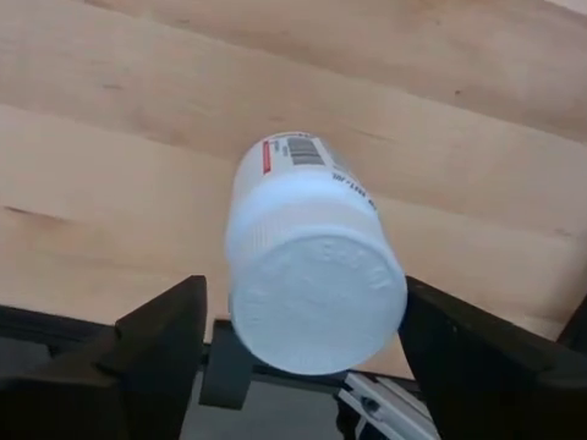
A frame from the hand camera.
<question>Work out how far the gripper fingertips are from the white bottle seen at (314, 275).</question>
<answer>Around 2.2 cm.</answer>
